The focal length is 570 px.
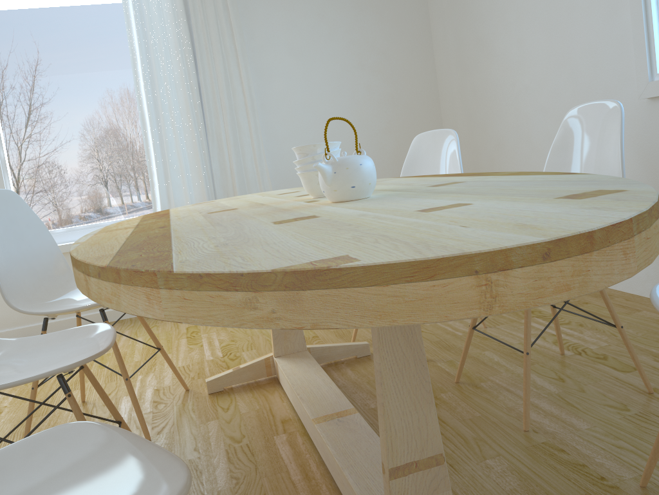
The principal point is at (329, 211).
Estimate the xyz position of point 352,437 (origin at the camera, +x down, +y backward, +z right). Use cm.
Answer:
(60, -152, 6)

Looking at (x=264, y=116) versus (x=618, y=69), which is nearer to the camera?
(x=618, y=69)

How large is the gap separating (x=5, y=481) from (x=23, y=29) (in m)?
3.46

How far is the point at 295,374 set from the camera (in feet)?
6.67

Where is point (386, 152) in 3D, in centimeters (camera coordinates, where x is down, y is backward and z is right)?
(-43, -414, 41)

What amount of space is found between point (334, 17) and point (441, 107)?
1.02 metres

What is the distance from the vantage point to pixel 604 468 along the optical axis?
1.39 meters

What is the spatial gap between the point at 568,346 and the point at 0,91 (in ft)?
11.4

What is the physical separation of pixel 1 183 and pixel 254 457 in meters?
2.74

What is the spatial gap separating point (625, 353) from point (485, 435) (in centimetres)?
76

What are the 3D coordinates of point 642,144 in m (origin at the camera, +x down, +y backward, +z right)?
(-0.29, -2.52, 1.38)

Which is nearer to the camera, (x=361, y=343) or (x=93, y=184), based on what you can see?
(x=361, y=343)

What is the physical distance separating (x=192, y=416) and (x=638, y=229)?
177 cm

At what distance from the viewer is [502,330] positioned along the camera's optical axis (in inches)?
97.1

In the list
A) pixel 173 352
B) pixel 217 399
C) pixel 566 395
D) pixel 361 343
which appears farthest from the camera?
pixel 173 352

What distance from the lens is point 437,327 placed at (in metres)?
2.63

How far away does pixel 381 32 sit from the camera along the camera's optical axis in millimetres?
4088

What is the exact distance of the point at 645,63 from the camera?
7.78 feet

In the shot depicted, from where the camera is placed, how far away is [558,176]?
126cm

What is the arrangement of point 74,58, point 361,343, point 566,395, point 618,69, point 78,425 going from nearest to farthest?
point 78,425
point 566,395
point 361,343
point 618,69
point 74,58

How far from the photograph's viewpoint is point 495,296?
57 cm

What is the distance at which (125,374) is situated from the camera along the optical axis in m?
1.92

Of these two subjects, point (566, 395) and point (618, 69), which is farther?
point (618, 69)
